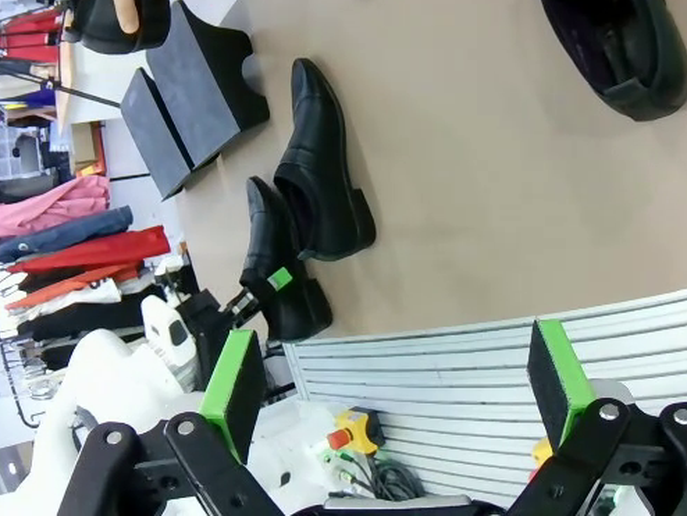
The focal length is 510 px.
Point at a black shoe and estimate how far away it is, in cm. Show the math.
Location: (330, 210)
Opposite edges: (275, 171), (345, 151)
Size in the image = sqrt((345 - 275)^2 + (171 - 151)^2) = 73 px
Physical size ≈ 9.3 cm
Depth = focal length * physical size / size in the image = 510 * 9.3 / 73 = 65.0 cm
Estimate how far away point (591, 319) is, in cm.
58.2
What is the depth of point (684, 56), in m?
0.31
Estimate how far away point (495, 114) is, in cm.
48.5
